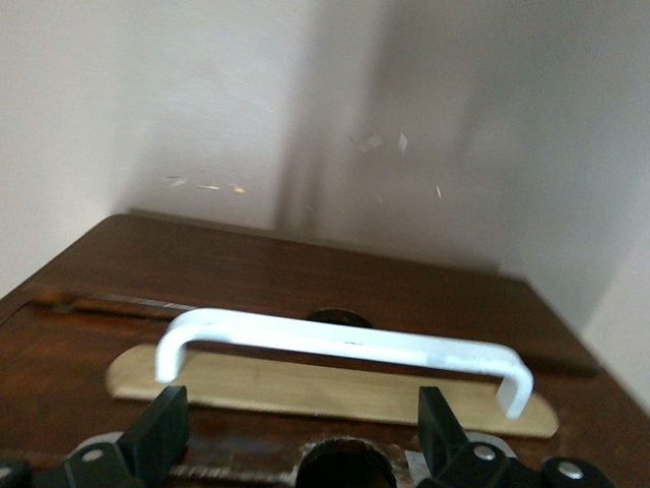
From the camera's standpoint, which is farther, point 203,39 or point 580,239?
point 580,239

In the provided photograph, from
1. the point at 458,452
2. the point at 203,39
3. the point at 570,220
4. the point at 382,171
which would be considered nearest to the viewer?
the point at 458,452

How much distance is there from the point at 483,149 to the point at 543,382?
0.162 m

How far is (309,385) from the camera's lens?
177mm

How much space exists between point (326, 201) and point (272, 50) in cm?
10.9

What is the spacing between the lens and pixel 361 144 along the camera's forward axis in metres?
0.281

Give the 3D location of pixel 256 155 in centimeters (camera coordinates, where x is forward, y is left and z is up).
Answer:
(28.1, 5.1, 6.7)

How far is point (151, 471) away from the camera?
0.122 m

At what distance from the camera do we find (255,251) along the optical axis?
0.916ft

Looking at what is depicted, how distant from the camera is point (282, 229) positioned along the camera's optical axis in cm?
30.6

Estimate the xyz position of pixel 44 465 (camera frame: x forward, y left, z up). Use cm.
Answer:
(12.7, 9.2, -7.0)

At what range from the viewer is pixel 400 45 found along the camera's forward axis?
25.4 cm

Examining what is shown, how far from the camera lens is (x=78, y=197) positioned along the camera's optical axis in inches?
11.36

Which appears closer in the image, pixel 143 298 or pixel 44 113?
pixel 143 298

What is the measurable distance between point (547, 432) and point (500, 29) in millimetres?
238

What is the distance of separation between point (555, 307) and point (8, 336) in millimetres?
387

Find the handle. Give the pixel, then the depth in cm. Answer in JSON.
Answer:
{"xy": [302, 412], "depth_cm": 16.4}

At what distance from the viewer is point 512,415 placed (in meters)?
0.184
